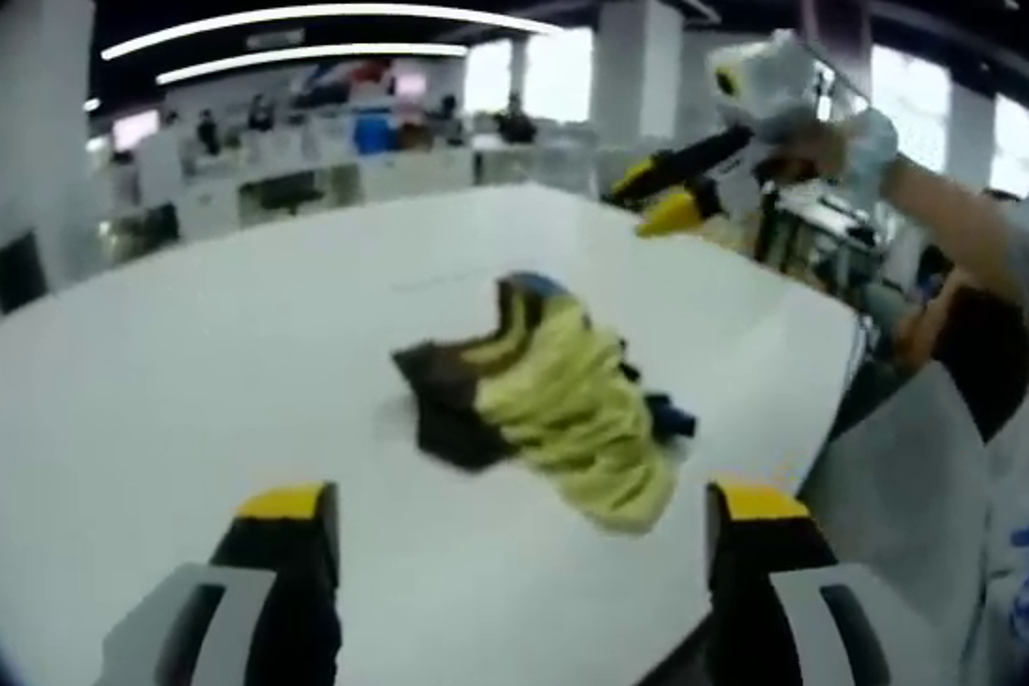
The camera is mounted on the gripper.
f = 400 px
What's the actual width across the yellow garment at column 564, row 406 in mm? Return JSON. Answer: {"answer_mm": 104}
Depth of the yellow garment at column 564, row 406 from the viewer in mm? Return JSON. Answer: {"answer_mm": 334}
